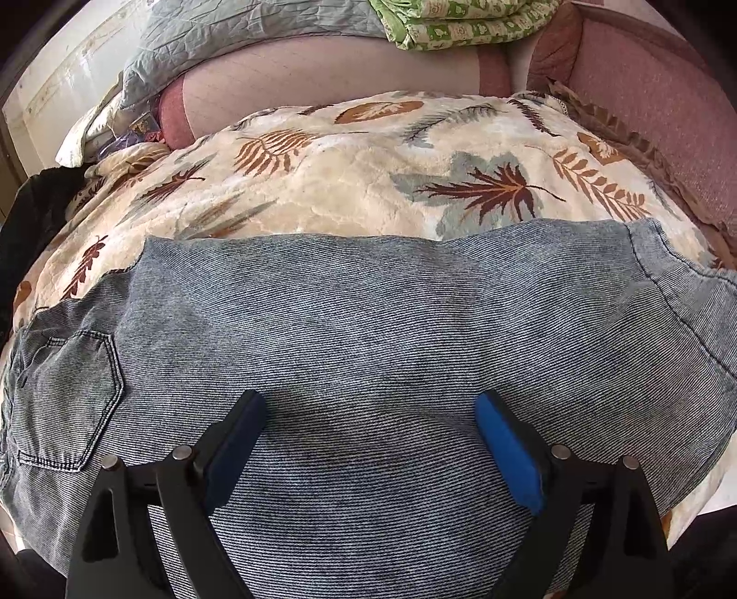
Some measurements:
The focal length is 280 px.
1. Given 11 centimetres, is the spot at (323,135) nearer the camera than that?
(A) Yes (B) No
B
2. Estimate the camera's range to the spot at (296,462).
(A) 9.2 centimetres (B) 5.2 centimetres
A
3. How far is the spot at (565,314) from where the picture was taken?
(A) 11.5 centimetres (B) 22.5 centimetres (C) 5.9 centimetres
A
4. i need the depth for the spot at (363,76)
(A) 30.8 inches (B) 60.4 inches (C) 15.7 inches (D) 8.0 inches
C
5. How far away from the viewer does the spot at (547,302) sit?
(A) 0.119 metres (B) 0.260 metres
A
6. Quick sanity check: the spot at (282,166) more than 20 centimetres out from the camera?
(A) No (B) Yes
B
